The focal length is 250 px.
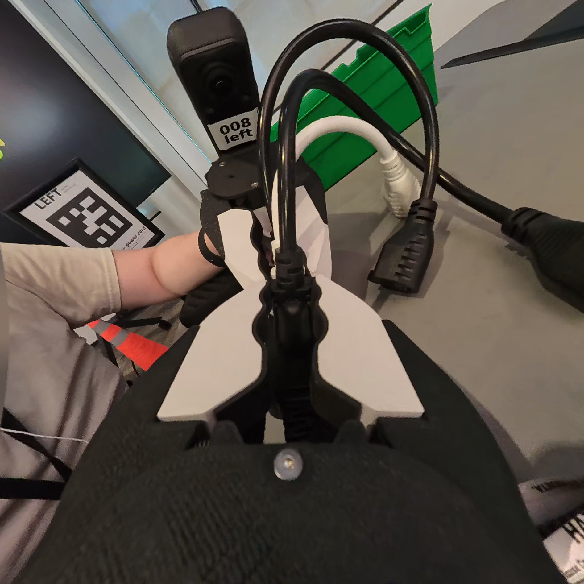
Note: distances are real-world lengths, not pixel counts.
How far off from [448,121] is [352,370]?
36.3cm

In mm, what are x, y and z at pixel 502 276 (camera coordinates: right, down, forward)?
(124, -9, 146)

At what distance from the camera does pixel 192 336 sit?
0.290 feet

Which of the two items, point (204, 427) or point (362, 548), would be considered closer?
point (362, 548)

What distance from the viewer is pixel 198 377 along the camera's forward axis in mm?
73

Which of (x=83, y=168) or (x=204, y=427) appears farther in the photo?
(x=83, y=168)

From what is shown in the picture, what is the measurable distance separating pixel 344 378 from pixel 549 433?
9.4 centimetres

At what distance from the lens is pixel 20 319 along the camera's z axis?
1.020 feet

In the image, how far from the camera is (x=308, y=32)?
0.443 feet

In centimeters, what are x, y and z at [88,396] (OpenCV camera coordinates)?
(-27.3, 14.1, 33.5)

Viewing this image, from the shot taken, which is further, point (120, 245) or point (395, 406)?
point (120, 245)

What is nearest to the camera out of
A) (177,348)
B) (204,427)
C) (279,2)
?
(204,427)

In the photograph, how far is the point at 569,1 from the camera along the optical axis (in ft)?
1.03

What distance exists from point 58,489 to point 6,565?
56 millimetres

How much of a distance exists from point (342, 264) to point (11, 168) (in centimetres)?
170.4

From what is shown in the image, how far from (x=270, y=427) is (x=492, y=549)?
0.15 m

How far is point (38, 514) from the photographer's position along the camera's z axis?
0.813 feet

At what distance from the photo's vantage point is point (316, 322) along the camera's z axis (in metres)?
0.10

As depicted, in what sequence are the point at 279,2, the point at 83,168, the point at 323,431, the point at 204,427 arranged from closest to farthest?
the point at 204,427 → the point at 323,431 → the point at 83,168 → the point at 279,2

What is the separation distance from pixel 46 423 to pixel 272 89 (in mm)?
400

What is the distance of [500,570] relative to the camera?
0.04 meters

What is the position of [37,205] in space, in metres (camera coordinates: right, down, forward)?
(-0.691, -0.234, 0.678)

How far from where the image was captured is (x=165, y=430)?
0.06m
